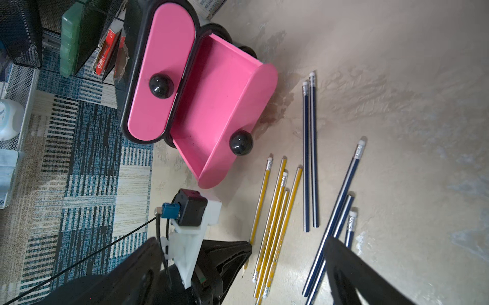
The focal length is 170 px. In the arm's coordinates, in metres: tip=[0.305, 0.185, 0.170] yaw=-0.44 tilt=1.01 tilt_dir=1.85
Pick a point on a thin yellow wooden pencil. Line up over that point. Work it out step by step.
Thin yellow wooden pencil: pixel (284, 159)
Going straight down, the gripper lands at: (338, 221)
Gap right in the image ≈ -0.065 m
Gap up in the image ≈ 0.075 m
Image right, in the arm's axes = (cos(yaw), sin(yaw)) = (cos(-0.44), sin(-0.44)) = (0.905, -0.426)
Image up, in the arm's axes = (-sin(yaw), cos(yaw)) = (0.426, 0.905)
Move = gap right × image right + gap up × image up = -0.065 × (0.905, -0.426) + 0.075 × (0.426, 0.905) = (-0.027, 0.096) m
Goal = tip + move = (0.305, 0.185) + (-0.027, 0.096) = (0.278, 0.281) m
Distance to move = √((-0.027)² + 0.096²) = 0.100 m
Lined up before the move (within 0.02 m)? 0.100 ≥ 0.02, so no
